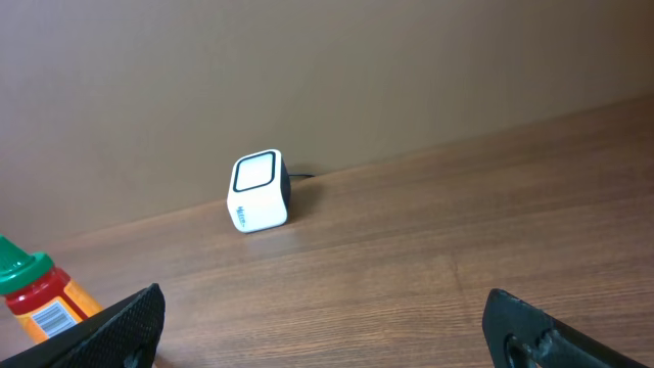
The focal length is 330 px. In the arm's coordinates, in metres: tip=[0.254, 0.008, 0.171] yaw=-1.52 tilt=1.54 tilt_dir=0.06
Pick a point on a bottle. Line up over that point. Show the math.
Bottle: pixel (36, 296)
Going straight down, the gripper lands: below the image
Gap right in the image ≈ -0.269 m
Gap up in the image ≈ 0.133 m
Image right, in the arm's axes = (cos(yaw), sin(yaw)) = (cos(-1.52), sin(-1.52)) = (0.051, -0.999)
Image up, in the arm's axes = (-sin(yaw), cos(yaw)) = (0.999, 0.051)
Move = gap right * image right + gap up * image up = -0.269 * (0.051, -0.999) + 0.133 * (0.999, 0.051) = (0.119, 0.276) m
New position = tip + move = (0.254, 0.008) + (0.119, 0.276) = (0.373, 0.284) m
Length of the move = sqrt(0.119^2 + 0.276^2) = 0.301 m
Already lined up (within 0.02 m)? 0.301 >= 0.02, so no
